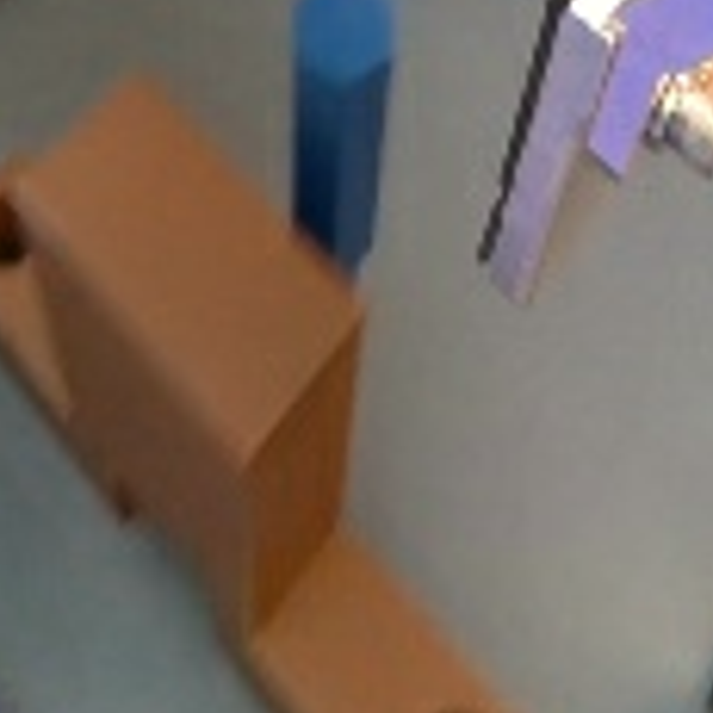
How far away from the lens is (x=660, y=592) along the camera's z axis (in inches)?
10.26

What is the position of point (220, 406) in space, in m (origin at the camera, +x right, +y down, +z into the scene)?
(-0.022, 0.006, 0.158)

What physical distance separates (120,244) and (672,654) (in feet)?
0.533

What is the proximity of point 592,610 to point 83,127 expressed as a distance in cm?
15.7

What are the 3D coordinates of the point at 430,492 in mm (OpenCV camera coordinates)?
(19, 26, 265)

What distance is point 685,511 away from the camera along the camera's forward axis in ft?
0.884

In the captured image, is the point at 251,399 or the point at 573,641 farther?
the point at 573,641

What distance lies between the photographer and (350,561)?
0.738 feet

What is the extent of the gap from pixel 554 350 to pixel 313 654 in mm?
107

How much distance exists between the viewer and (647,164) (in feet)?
1.027

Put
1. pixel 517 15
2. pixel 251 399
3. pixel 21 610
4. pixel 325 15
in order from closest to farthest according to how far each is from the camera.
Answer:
1. pixel 251 399
2. pixel 325 15
3. pixel 21 610
4. pixel 517 15

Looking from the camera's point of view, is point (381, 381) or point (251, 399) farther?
point (381, 381)

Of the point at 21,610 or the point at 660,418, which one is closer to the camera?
the point at 21,610

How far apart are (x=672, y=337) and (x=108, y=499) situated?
0.162m

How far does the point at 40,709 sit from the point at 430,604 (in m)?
0.098

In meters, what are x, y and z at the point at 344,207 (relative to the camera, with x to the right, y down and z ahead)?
(-0.003, -0.025, 0.218)

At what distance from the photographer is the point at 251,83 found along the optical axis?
1.027 ft

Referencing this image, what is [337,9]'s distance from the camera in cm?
19.4

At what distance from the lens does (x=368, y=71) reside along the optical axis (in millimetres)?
190

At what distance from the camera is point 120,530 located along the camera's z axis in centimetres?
25.4

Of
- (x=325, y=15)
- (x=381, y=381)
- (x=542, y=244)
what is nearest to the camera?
(x=542, y=244)

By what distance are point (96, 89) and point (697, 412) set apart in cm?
19.6

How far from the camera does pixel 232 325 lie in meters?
0.163
